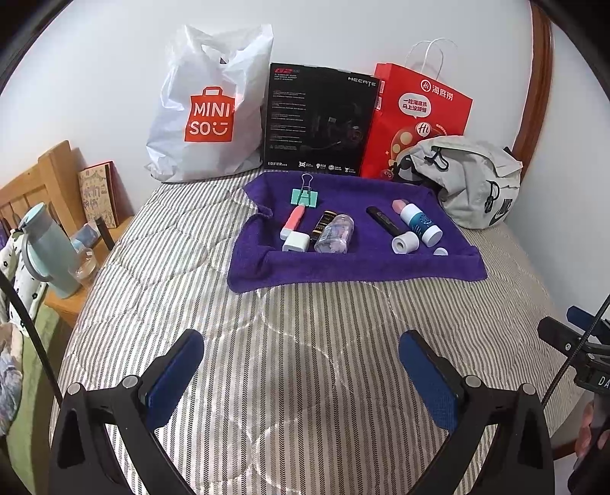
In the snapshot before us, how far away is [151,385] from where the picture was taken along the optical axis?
0.06m

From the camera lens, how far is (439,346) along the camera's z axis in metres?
0.22

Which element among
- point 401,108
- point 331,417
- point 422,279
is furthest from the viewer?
point 401,108

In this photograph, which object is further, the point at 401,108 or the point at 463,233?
the point at 463,233

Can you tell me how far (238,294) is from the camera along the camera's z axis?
25.5cm

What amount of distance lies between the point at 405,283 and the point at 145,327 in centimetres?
32.2

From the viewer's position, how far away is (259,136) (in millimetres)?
415

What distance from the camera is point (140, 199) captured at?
593 mm

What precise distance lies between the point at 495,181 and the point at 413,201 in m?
0.19

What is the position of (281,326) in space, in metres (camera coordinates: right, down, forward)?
(-0.020, 0.064, 0.234)

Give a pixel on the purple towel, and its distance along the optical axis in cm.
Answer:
(355, 267), 26.8 cm

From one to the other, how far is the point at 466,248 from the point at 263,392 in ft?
1.15

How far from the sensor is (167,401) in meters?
0.07

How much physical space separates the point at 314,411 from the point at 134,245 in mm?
330

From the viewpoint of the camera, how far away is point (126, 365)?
17.5 cm

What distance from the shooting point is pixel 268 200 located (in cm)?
35.1

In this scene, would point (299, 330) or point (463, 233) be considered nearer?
point (299, 330)

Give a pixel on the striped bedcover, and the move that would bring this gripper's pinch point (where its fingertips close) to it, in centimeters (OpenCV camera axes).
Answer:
(305, 381), offset (0.4, 7.2, 6.4)

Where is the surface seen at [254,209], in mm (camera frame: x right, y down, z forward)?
(-77, -89, 371)
